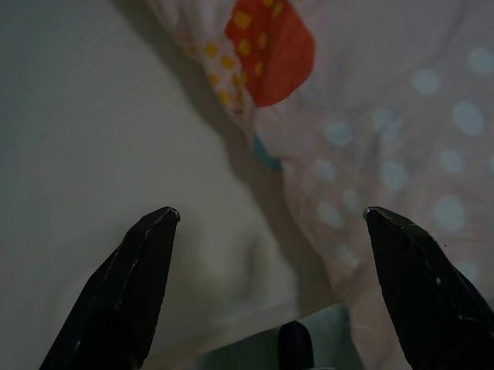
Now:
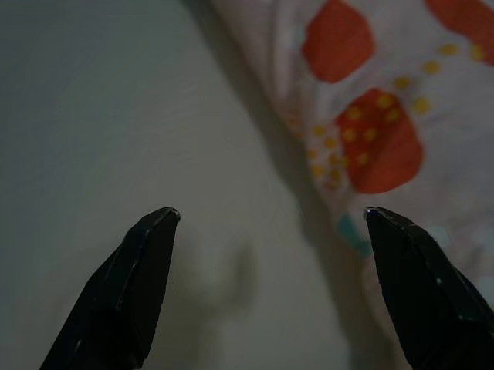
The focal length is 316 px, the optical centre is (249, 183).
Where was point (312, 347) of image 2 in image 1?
[260, 282]
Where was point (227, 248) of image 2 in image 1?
[159, 203]
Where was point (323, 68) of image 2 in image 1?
out of view
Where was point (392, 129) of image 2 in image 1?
[280, 26]
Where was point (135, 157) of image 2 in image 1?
[45, 129]
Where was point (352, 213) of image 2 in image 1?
[260, 131]
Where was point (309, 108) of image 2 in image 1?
[198, 26]
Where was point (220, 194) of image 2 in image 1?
[143, 149]
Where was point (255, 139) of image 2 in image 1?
[170, 85]
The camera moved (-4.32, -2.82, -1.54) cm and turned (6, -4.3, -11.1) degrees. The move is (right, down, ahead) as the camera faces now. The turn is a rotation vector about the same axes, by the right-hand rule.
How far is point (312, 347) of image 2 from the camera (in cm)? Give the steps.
In image 1: (260, 282)
Lens distortion: small
Without the rotation = (260, 282) rotated by (-6, 4.3, 11.1) degrees = (261, 323)
Parallax in x = 261 - 312 = -51 px
Pixels from centre = 261 - 249 = 12 px
Depth = (focal length * move right - pixels from centre * move ahead) / parallax = (316 * (-4.32) - 12 * (-1.54)) / (-51) = (-1365.12 - (-18.48)) / (-51) = -1346.64 / (-51) = 26.4 cm
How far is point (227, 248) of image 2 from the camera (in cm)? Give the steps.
In image 1: (159, 203)
Lens distortion: small
Without the rotation = (159, 203) rotated by (-6, 4.3, 11.1) degrees = (178, 220)
Parallax in x = 178 - 227 = -49 px
Pixels from centre = 178 - 249 = -71 px
Depth = (focal length * move right - pixels from centre * move ahead) / parallax = (316 * (-4.32) - (-71) * (-1.54)) / (-49) = (-1365.12 - 109.34) / (-49) = -1474.46 / (-49) = 30.1 cm
